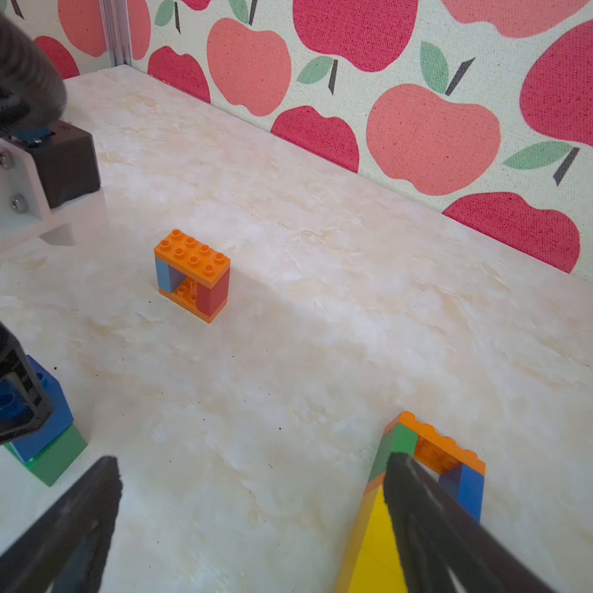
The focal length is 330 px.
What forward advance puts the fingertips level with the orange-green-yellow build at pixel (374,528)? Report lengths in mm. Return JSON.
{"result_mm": 62}
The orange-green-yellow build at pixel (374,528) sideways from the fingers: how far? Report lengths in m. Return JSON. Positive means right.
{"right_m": 0.077}
